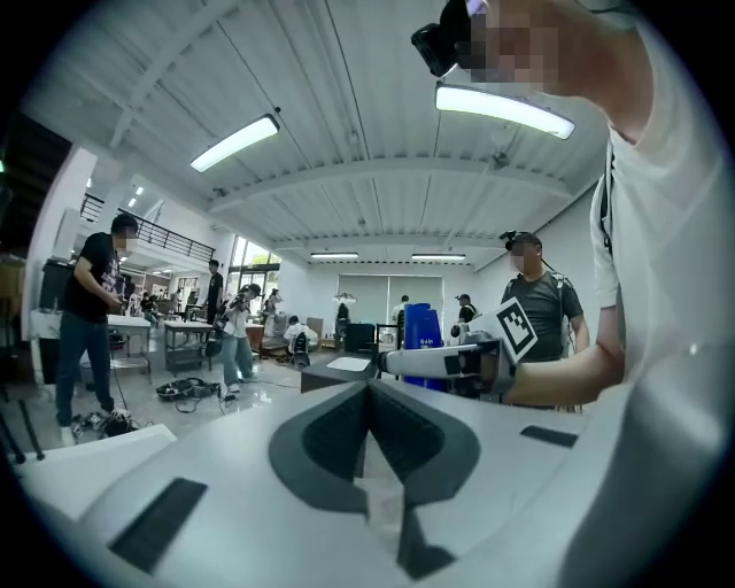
* **depth at the bottle:** 0.2 m
